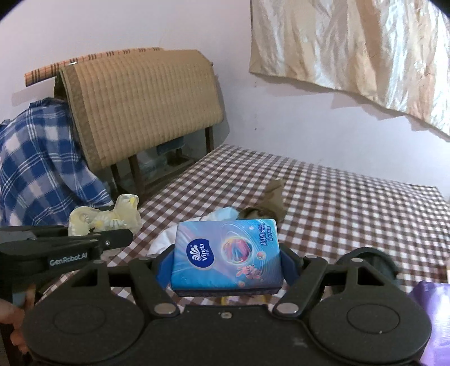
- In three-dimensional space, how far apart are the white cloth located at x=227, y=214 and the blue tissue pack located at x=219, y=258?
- Going straight from the white cloth located at x=227, y=214 to the blue tissue pack located at x=219, y=258 covers 275 mm.
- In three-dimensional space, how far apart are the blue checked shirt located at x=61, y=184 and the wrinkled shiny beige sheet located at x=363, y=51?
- A straight line from the blue checked shirt located at x=61, y=184 to the wrinkled shiny beige sheet located at x=363, y=51 would be 1345 mm long.
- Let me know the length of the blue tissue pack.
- Physically, the blue tissue pack is about 54 mm in length.
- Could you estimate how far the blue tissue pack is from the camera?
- The distance from the camera to the blue tissue pack is 101 mm.
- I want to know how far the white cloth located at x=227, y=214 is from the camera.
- Judging by eye, the white cloth located at x=227, y=214 is 376 mm from the camera.
